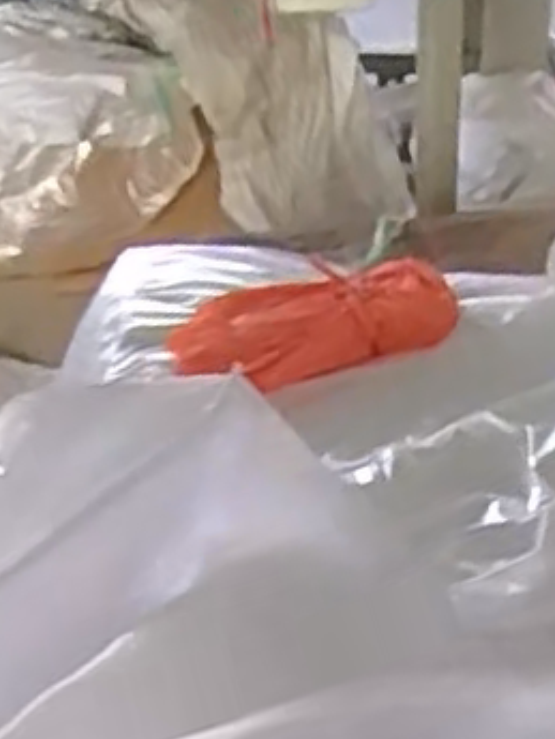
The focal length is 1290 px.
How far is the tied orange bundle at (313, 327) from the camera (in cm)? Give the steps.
Edge pixels: (170, 361), (453, 290)
Actual span ≈ 25.1 cm
Span in the image = sqrt((453 - 170)^2 + (361 - 290)^2) = 292 px
Distance from the camera = focal length * actual span / span in the image = 1290 * 25.1 / 292 = 110.9 cm
